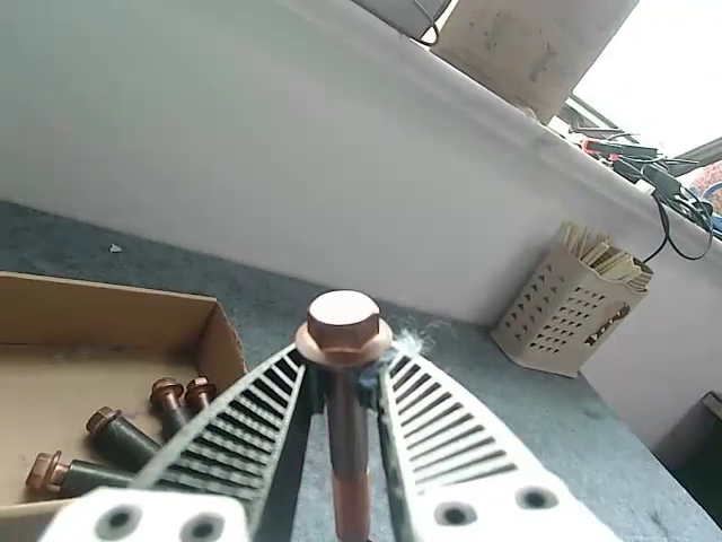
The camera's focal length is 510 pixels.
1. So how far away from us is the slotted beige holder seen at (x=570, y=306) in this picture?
620 mm
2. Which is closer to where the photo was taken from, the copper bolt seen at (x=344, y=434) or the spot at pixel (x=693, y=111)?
the copper bolt seen at (x=344, y=434)
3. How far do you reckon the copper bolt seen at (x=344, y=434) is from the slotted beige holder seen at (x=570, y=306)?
558 mm
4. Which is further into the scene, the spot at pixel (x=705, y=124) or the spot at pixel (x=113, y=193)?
the spot at pixel (x=705, y=124)
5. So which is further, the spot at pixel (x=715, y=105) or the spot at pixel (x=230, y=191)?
the spot at pixel (x=715, y=105)
